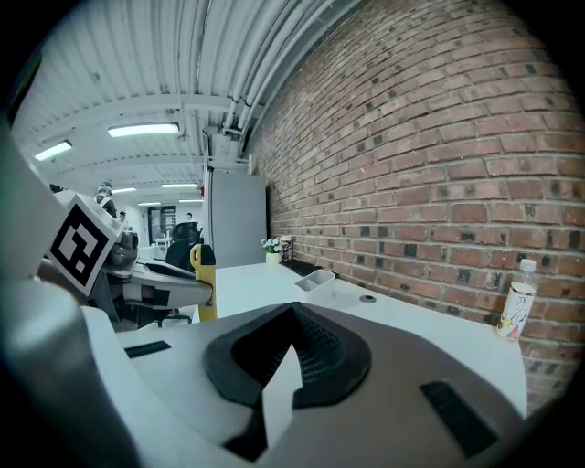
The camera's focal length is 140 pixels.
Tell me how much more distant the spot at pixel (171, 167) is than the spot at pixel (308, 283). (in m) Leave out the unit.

2.18

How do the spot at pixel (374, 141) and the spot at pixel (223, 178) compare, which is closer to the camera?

spot at pixel (374, 141)

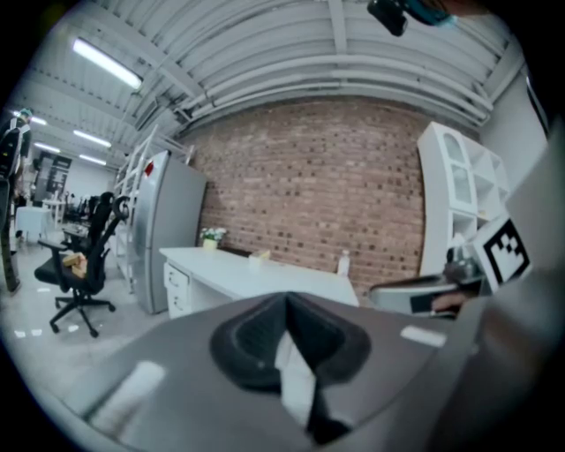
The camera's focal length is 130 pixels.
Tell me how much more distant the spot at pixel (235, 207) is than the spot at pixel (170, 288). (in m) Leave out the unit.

0.55

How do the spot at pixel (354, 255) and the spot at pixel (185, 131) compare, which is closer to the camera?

spot at pixel (354, 255)

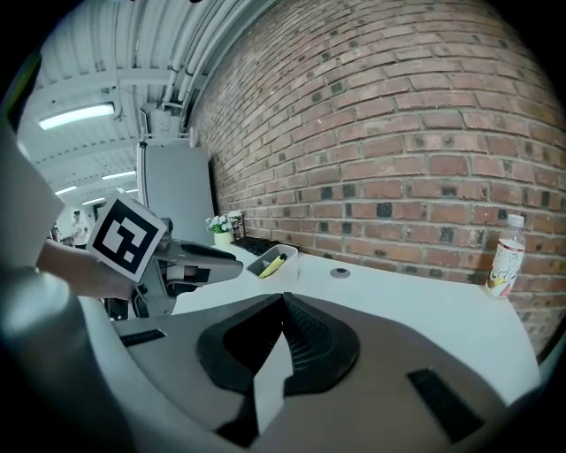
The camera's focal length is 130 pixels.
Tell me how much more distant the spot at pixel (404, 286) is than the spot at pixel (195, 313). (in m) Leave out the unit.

0.18

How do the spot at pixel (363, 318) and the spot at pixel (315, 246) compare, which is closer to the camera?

spot at pixel (363, 318)

